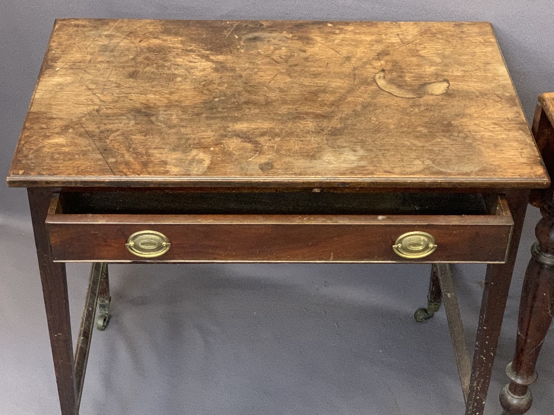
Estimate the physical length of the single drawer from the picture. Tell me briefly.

Best guess, 0.71 metres.

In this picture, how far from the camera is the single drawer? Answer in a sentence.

The camera is 1.92 metres from the single drawer.

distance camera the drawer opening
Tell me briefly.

Somewhere near 2.09 metres.

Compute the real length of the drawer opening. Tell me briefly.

0.71 metres or so.

